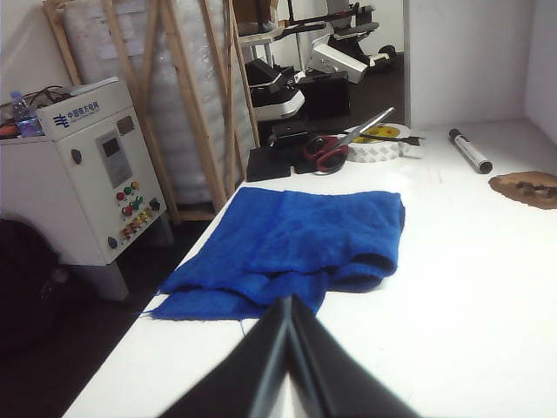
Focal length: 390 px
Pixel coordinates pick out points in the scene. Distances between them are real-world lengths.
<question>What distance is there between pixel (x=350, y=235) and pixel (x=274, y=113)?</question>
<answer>3.17 metres</answer>
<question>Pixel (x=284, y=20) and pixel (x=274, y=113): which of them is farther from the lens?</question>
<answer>pixel (x=284, y=20)</answer>
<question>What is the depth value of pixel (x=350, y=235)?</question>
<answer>0.38 metres</answer>
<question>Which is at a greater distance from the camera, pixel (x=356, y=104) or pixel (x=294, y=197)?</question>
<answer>pixel (x=356, y=104)</answer>
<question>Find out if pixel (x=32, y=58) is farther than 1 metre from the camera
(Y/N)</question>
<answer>Y</answer>
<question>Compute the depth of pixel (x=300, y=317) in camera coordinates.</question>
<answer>0.09 metres</answer>
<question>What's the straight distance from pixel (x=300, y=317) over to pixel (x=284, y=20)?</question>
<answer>4.74 metres</answer>
